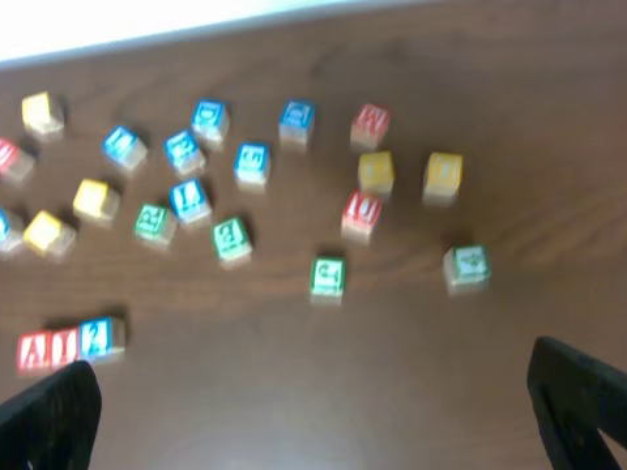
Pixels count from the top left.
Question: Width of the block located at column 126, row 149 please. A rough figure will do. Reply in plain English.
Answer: Just about 44 millimetres.

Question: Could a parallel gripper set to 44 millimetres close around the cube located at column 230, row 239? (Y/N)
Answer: Y

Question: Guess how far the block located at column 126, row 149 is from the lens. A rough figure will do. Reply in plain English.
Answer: The camera is 447 millimetres from the block located at column 126, row 149.

